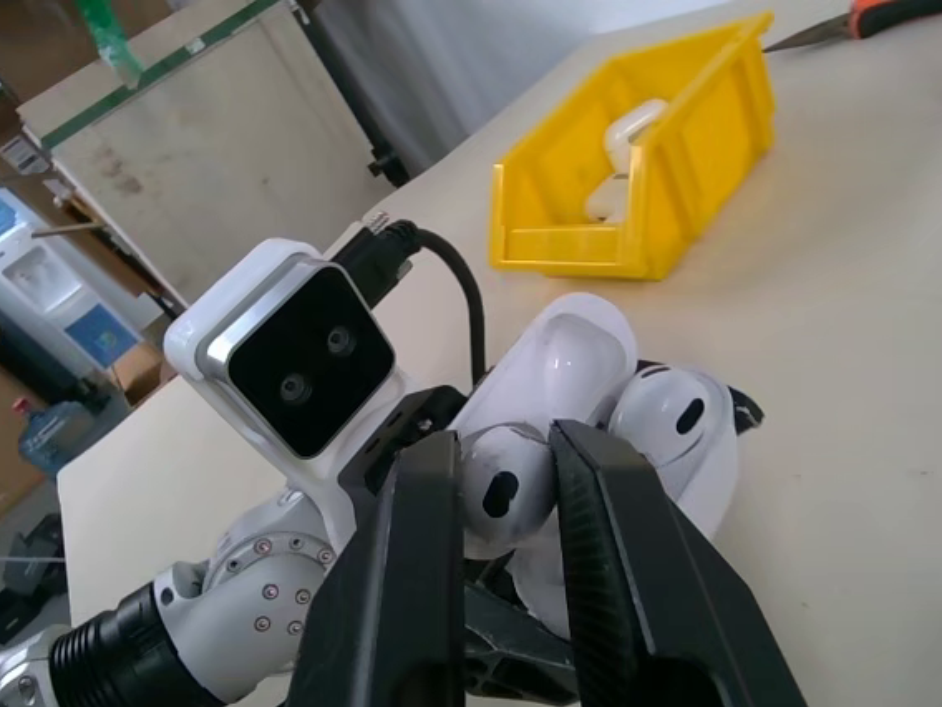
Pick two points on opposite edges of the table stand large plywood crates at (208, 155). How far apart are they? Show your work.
True size ≈ 43.8 cm
Edge pixels: (105, 219), (330, 81)
Size in the image = √((330 - 105)² + (219 - 81)²) = 264 px
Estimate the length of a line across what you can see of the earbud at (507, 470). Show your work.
True size ≈ 1.8 cm
Edge pixels: (505, 426), (511, 548)
Size in the image = √((511 - 505)² + (548 - 426)²) = 122 px
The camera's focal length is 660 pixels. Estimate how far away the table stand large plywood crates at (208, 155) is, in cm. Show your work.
Distance from the camera = focal length · true size / size in the image = 660 · 43.8 / 264 = 109.5 cm
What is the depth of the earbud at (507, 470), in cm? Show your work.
Distance from the camera = focal length · true size / size in the image = 660 · 1.8 / 122 = 9.7 cm
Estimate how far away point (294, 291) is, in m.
0.168
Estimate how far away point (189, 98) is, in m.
1.023
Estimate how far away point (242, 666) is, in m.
0.224
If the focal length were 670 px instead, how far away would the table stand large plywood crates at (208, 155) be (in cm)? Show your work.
Distance from the camera = focal length · true size / size in the image = 670 · 43.8 / 264 = 111.2 cm
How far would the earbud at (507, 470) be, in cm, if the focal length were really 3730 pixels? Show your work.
Distance from the camera = focal length · true size / size in the image = 3730 · 1.8 / 122 = 55.0 cm
